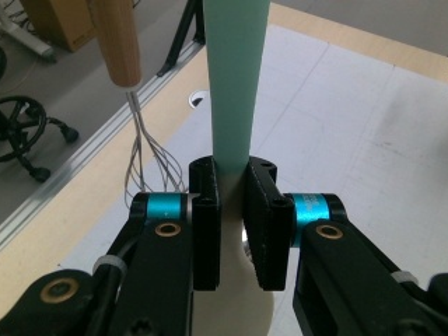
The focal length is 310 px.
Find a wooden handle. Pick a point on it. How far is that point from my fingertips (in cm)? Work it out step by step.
Where the fingertips would meet: pixel (226, 187), depth ≈ 11.4 cm
Wooden handle: pixel (122, 45), depth ≈ 13.3 cm
Ahead = object depth − fingertip depth = 13.3 − 11.4 = 1.9 cm
Right of the fingertips ≈ -4.4 cm
Down from the fingertips ≈ -6.1 cm
Straight-line distance = √(ahead² + right² + down²) = √(1.9² + (-4.4)² + (-6.1)²) = 7.8 cm
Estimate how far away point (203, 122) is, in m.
0.50
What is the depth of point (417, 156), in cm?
45.3
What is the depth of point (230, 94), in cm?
8.3
